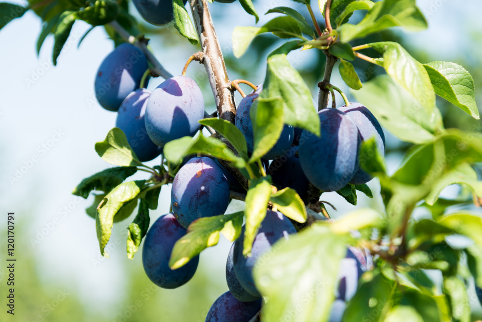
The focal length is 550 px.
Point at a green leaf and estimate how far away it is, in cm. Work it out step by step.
Location: (398, 110)
Edge pixels: (364, 86), (434, 136)
Span in the image = sqrt((434 - 364)^2 + (136 - 86)^2) = 86 px
Real span: about 4.3 cm
Depth = focal length * real span / span in the image = 550 * 4.3 / 86 = 27.5 cm
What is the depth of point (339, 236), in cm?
24.5
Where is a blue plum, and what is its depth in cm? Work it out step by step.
Location: (260, 247)
Edge pixels: (238, 280), (282, 213)
Span in the image = sqrt((282 - 238)^2 + (280 - 213)^2) = 80 px
Real span: about 4.4 cm
Depth = focal length * real span / span in the image = 550 * 4.4 / 80 = 30.2 cm
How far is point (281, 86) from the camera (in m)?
0.284
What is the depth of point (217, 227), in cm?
29.9
